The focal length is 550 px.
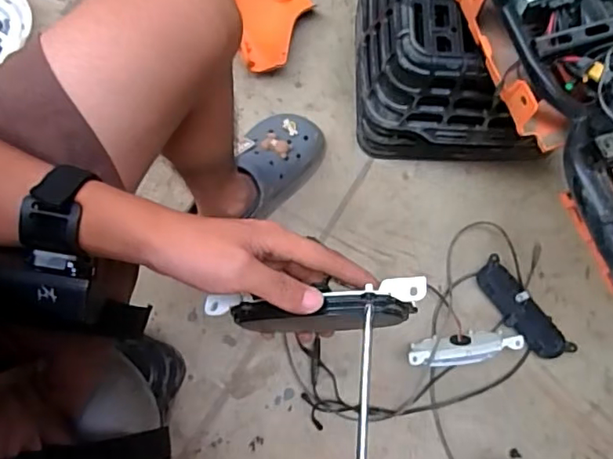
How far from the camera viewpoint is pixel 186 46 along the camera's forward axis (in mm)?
397

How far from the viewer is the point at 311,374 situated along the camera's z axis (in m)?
0.758

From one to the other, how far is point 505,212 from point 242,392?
0.468 m

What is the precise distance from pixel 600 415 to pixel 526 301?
18.9cm

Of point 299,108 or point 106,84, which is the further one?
point 299,108

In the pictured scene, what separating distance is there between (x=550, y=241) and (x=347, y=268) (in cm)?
55.9

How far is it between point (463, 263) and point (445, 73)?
285mm

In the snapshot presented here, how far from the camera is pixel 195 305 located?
78.9cm

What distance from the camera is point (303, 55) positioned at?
89.2cm

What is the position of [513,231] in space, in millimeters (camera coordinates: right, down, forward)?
(309, 3, 816)

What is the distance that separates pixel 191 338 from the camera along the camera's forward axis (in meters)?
0.773

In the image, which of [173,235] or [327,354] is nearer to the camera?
[173,235]

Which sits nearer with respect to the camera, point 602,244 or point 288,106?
point 602,244

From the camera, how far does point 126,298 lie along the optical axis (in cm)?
50.9

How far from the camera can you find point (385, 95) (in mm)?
714

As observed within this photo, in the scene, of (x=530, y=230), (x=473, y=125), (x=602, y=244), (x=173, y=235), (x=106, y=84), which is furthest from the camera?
(x=530, y=230)

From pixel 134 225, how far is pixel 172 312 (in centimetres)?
46.0

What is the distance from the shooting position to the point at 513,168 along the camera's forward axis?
0.846 meters

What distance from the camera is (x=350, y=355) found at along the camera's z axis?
0.775 meters

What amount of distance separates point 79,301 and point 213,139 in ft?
0.772

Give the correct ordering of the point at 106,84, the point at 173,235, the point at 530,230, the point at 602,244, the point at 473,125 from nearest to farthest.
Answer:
the point at 173,235 < the point at 106,84 < the point at 602,244 < the point at 473,125 < the point at 530,230

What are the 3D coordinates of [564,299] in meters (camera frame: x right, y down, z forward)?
(0.377, 0.102, 0.798)

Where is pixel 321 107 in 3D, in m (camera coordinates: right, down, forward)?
(0.024, -0.195, 0.876)
